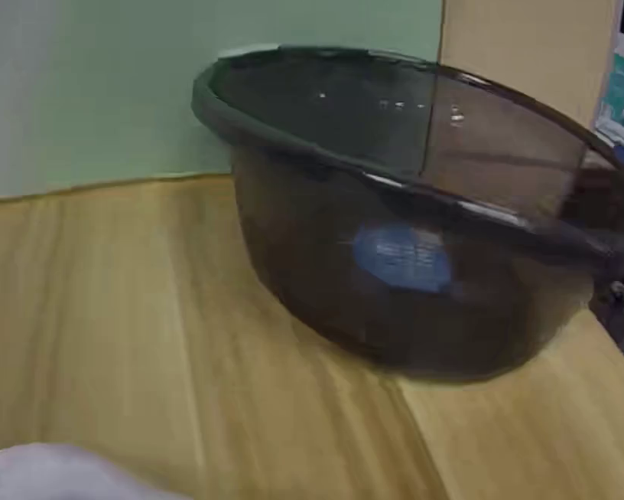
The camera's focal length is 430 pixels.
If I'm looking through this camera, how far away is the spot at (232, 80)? 0.351 meters
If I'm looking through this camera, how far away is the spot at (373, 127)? 0.489 meters
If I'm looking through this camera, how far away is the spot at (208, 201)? 0.455 meters
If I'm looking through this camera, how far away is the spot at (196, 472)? 0.215 meters
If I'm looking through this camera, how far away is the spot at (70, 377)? 0.249 meters
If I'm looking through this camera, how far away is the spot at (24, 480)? 0.163 meters
